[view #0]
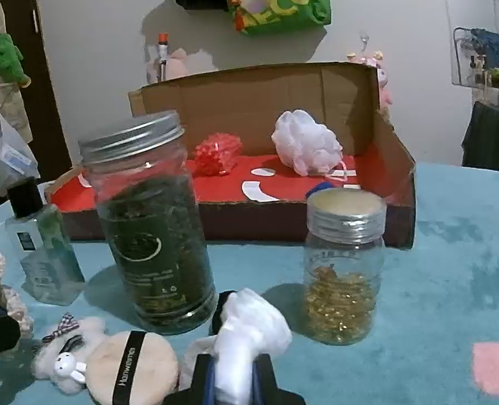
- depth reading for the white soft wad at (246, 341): 11.2 cm.
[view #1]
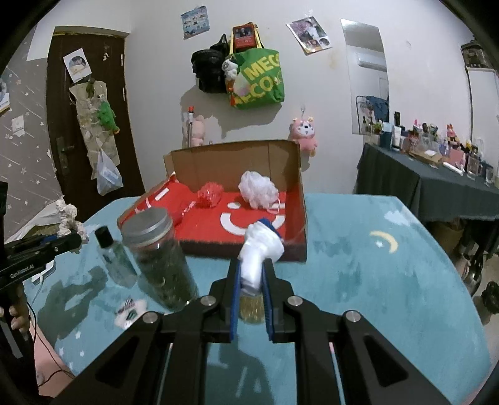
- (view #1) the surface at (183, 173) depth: 52.5 cm.
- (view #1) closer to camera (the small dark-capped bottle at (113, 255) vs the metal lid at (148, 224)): The metal lid.
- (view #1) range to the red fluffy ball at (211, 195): 43.5 cm.
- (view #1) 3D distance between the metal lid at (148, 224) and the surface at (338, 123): 126.4 cm.
